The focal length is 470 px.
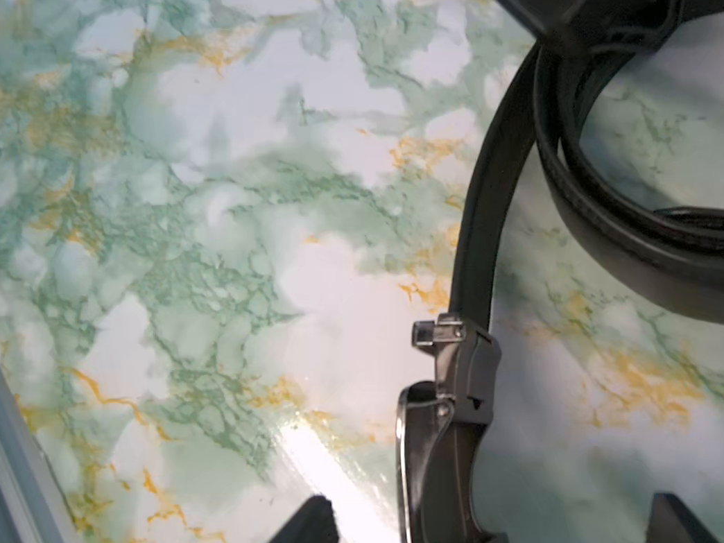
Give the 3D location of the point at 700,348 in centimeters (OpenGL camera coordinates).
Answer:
(10.8, -2.3, -12.9)

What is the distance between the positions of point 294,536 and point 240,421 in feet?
0.380

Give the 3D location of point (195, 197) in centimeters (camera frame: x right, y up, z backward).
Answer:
(-7.3, 3.3, -24.3)

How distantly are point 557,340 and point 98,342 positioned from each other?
0.198m

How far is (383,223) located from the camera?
19.4cm

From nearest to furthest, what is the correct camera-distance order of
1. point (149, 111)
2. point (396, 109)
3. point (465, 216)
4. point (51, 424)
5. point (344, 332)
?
point (465, 216), point (344, 332), point (396, 109), point (51, 424), point (149, 111)

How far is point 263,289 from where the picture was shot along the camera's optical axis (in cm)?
20.9

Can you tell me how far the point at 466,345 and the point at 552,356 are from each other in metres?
0.040

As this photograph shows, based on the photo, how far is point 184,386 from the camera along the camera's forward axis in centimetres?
21.2

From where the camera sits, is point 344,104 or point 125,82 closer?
point 344,104

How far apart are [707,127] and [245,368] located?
19.7cm

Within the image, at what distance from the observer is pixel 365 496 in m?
0.165

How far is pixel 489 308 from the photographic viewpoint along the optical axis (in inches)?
6.24

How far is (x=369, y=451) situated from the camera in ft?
0.554

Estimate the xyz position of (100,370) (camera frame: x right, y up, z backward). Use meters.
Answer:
(-0.106, -0.039, -0.234)

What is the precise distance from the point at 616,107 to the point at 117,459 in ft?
0.774

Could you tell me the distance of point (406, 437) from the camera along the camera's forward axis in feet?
0.403

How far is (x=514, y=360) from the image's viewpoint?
0.508 feet

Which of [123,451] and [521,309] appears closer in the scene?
[521,309]

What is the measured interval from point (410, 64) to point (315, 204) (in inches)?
2.94

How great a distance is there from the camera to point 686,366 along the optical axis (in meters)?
0.129

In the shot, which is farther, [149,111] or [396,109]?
[149,111]

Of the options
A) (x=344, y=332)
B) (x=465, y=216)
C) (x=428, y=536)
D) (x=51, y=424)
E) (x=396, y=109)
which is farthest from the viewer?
(x=51, y=424)
